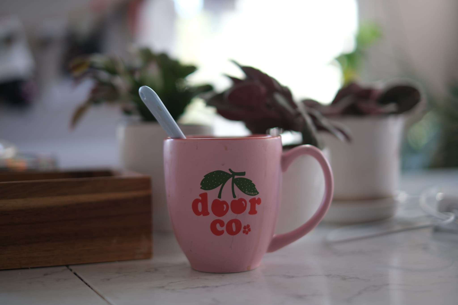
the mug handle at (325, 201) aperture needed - 1.8 in
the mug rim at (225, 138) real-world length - 3.6 in
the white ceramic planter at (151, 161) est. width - 4.3 in
